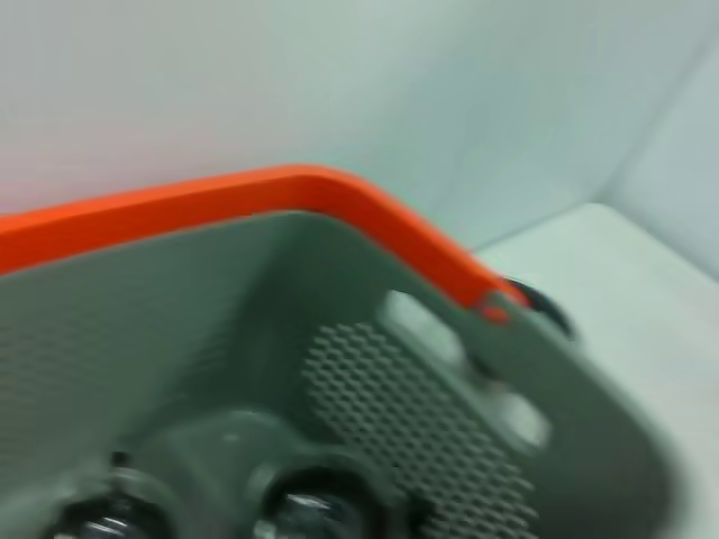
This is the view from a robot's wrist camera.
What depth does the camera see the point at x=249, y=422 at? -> 47.0 cm.
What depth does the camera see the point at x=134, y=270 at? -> 32.7 cm.
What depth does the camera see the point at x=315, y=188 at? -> 37.0 cm.
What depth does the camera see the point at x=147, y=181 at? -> 33.7 cm.
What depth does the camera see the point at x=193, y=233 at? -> 33.7 cm.
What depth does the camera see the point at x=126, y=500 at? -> 37.7 cm.
